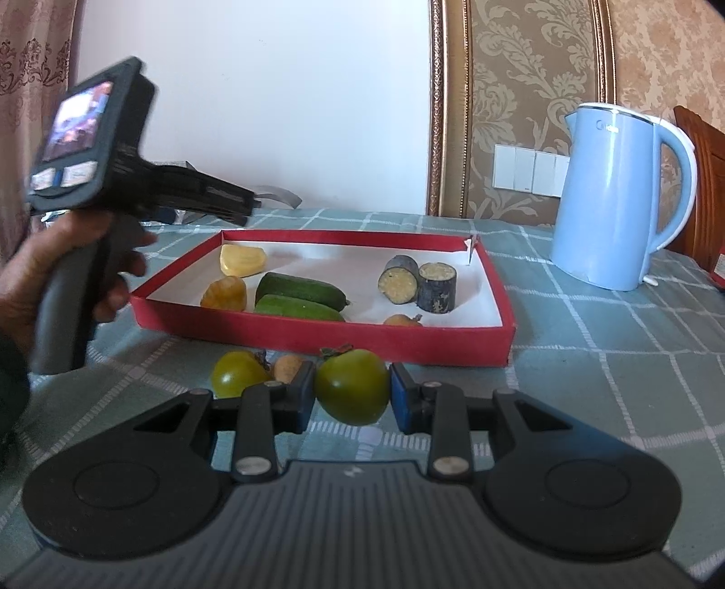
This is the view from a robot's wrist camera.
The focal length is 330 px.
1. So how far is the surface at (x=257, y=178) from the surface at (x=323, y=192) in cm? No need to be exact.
18 cm
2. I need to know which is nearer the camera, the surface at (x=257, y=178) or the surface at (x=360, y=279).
the surface at (x=360, y=279)
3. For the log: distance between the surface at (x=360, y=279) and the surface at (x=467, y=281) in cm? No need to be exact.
11 cm
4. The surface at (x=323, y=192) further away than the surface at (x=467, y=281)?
yep
